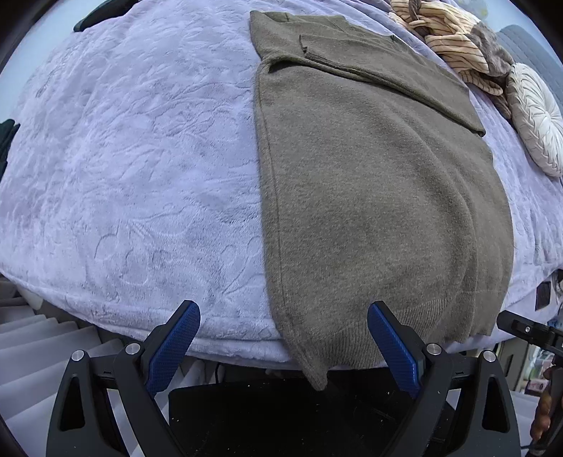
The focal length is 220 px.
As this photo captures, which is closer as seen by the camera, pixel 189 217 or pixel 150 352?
pixel 150 352

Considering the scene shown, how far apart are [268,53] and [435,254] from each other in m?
0.278

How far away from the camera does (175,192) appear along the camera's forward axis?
0.155 meters

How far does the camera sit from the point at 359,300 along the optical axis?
0.149 meters

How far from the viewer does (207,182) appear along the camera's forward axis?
0.527 ft

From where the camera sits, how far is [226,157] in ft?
0.552

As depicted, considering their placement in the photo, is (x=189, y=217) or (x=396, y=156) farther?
(x=396, y=156)

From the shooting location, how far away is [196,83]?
0.183 metres

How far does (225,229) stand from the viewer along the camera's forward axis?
0.153 meters

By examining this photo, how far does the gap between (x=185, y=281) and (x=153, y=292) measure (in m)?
0.029

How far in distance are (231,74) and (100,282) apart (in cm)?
23.8

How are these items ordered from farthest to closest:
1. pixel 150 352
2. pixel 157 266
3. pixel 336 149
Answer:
pixel 336 149 → pixel 157 266 → pixel 150 352

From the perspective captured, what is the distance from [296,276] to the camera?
148mm

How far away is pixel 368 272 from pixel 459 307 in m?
0.127

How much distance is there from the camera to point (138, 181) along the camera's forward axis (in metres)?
0.153

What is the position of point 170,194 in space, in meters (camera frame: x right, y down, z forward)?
(-0.086, -0.027, 0.154)

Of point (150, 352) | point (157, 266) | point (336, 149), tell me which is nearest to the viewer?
point (150, 352)

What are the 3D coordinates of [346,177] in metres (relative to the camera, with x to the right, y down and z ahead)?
(0.053, -0.042, 0.169)

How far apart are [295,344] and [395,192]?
0.491 feet

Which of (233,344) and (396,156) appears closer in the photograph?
(233,344)

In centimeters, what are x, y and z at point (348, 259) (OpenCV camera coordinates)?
(4.9, 2.2, 15.4)

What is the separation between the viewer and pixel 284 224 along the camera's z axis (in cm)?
15.5

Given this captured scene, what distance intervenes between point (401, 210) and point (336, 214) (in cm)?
6.2
